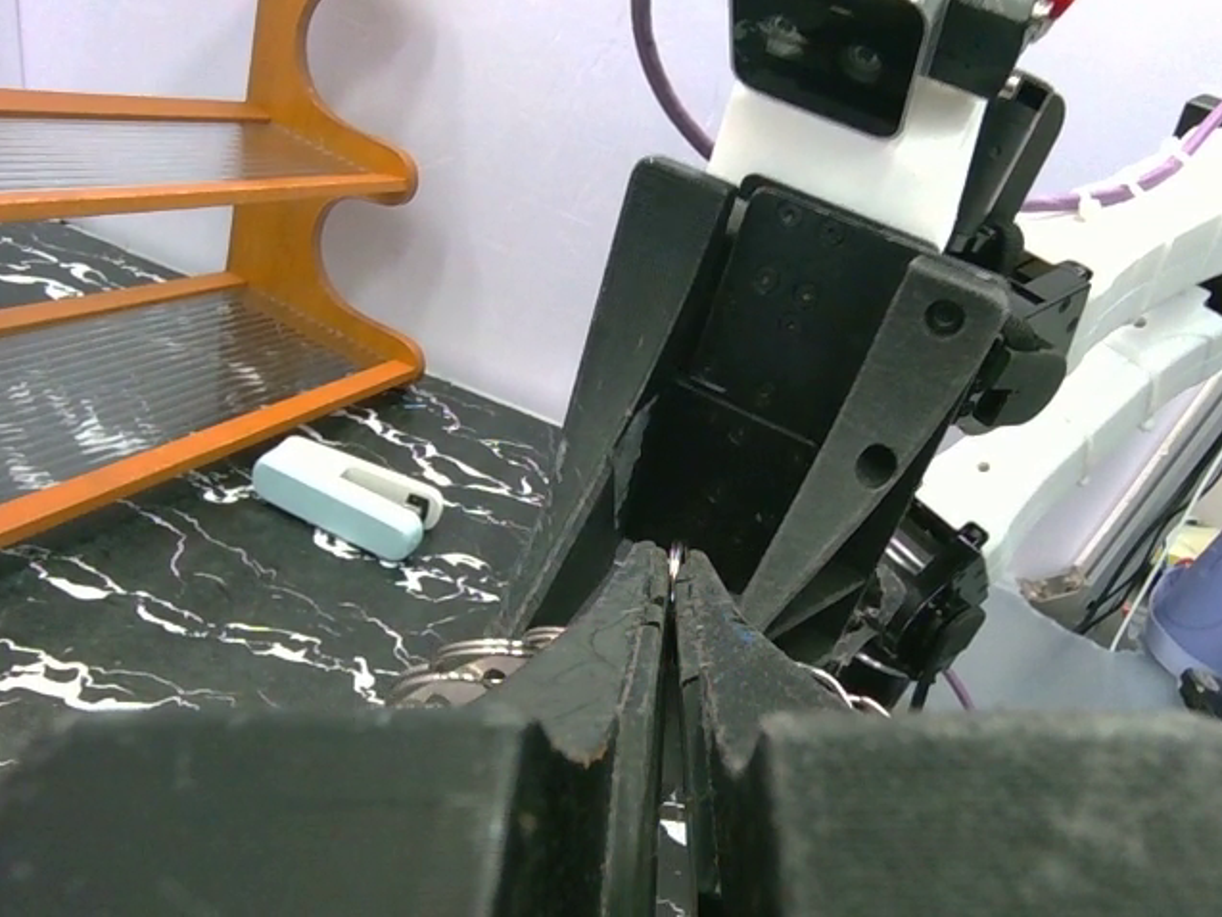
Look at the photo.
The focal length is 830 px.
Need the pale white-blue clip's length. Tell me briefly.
The real-world length of the pale white-blue clip comes to approximately 106 mm.
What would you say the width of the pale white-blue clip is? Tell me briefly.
To fit around the pale white-blue clip, the fingers should spread 47 mm.
